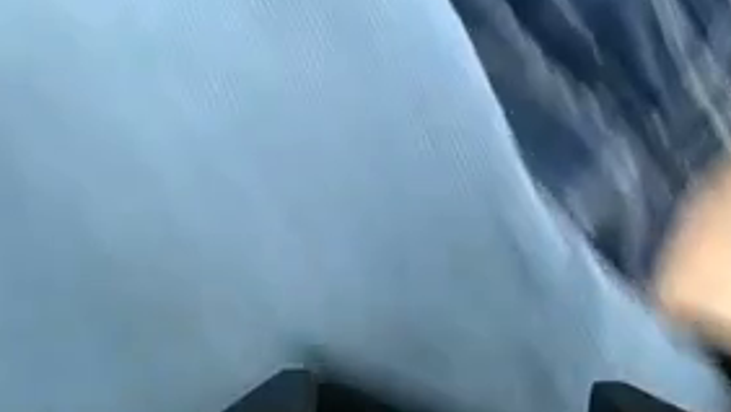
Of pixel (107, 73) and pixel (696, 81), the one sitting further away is pixel (696, 81).
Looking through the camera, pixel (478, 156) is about 126 mm away.
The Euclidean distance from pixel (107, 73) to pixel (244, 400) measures 56 mm.
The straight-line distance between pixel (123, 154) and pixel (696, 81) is 220 mm.
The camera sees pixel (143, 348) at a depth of 116 mm.
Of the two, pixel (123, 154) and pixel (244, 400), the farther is pixel (123, 154).
